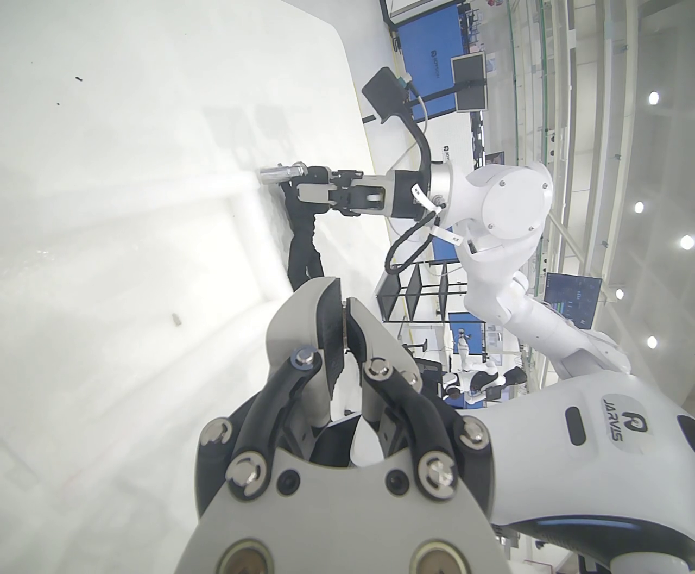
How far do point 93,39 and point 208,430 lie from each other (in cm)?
30.7

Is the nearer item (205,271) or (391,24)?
(205,271)

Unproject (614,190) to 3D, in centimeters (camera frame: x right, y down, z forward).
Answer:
(409.2, -162.3, 358.9)

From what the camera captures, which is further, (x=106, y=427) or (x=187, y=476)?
(x=187, y=476)

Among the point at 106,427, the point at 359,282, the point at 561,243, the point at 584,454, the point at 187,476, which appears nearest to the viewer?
the point at 106,427

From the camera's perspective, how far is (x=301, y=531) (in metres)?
0.050

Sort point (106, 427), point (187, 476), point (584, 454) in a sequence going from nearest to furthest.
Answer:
point (106, 427) < point (187, 476) < point (584, 454)

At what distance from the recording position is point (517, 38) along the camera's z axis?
3645 millimetres

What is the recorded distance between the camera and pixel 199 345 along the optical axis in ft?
0.782

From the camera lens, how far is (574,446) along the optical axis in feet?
1.208

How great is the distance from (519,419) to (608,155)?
205.11 inches

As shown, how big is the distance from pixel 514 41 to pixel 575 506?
5.941 metres

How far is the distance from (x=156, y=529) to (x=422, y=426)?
0.928 ft

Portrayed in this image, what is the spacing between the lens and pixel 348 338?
0.120 m

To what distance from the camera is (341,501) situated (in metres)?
0.055

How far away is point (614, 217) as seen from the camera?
360.2 cm

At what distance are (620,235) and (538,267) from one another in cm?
139.2

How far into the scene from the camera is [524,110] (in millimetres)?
4043

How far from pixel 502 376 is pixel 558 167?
389.7 centimetres

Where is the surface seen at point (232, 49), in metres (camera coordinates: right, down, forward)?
(-0.138, -0.308, 0.302)

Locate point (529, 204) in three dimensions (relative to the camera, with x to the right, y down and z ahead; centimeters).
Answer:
(19.9, -10.0, 27.0)

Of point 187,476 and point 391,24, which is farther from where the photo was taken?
point 391,24

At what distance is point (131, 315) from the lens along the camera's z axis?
0.192 m
